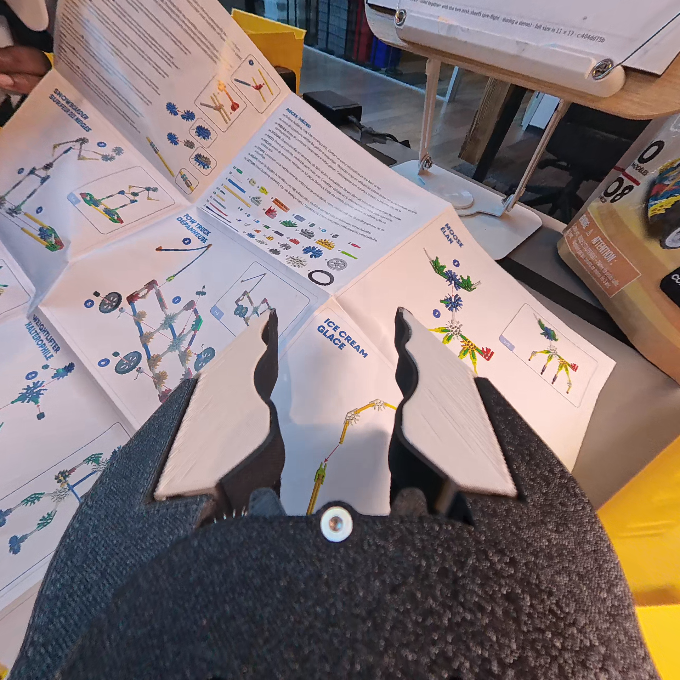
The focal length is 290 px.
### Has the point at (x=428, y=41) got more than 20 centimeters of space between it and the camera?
Yes

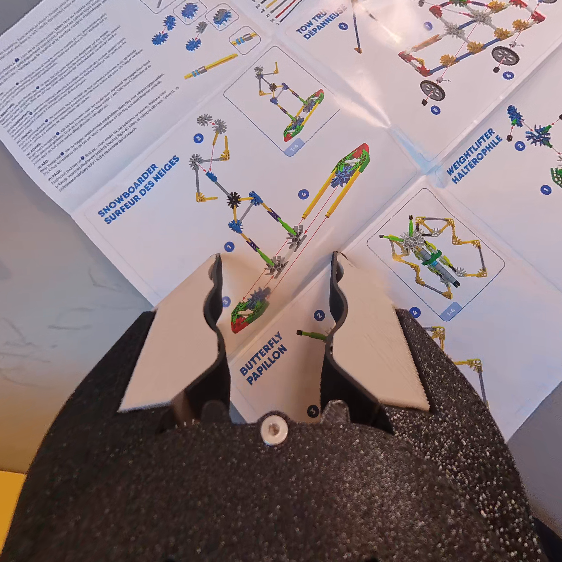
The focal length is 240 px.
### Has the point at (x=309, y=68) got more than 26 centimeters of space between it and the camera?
No

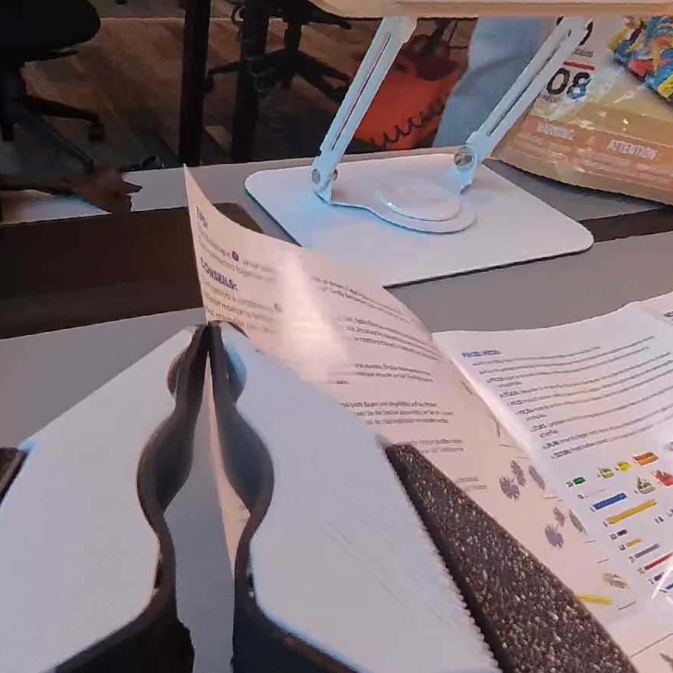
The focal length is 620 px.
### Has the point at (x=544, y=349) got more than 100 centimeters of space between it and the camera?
No

